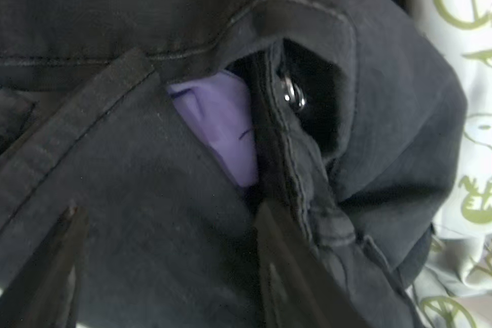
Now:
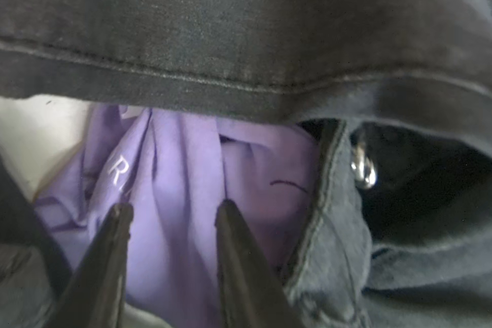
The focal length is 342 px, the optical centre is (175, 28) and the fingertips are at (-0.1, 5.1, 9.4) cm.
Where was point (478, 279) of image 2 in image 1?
[409, 170]
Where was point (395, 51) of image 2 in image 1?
out of view
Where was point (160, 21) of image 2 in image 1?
[96, 21]
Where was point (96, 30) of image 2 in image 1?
[36, 39]
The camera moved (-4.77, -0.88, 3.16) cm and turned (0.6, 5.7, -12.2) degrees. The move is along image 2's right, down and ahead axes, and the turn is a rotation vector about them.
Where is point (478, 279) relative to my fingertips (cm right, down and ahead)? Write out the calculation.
Same point in image 1: (409, 170)
Lens distortion: small
Corrected for the turn = (409, 170) rotated by (-0.6, -5.7, 12.2) degrees = (330, 207)
Shift in x = 330 - 478 = -148 px
Pixels from centre = 330 - 175 = 155 px
Depth = (focal length · move right - pixels from centre · move ahead) / shift = (342 · (-4.77) - 155 · 3.16) / (-148) = (-1631.34 - 489.8) / (-148) = -2121.14 / (-148) = 14.3 cm
Right of the camera ≈ 12.7 cm
Down from the camera ≈ 9.8 cm
Offset = (right, down, depth) - fingertips = (12.7, 9.8, 14.3) - (-0.1, 5.1, 9.4) = (12.8, 4.7, 4.9) cm
If I closed now, would that point be between the fingertips? no
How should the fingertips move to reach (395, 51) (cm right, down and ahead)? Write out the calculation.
Same point in image 1: out of view, so can't triangulate
Depth by eye ≈ 9.4 cm
Right of the camera = (x - centre x) · depth / focal length = (395 - 175) · 9.4 / 342 = 6.0 cm
Down from the camera = (y - centre y) · depth / focal length = (51 - 28) · 9.4 / 342 = 0.6 cm
Offset = (right, down, depth) - fingertips = (6.0, 0.6, 9.4) - (-0.1, 5.1, 9.4) = (6.1, -4.5, 0.0) cm
If I closed now, would that point be between the fingertips? no
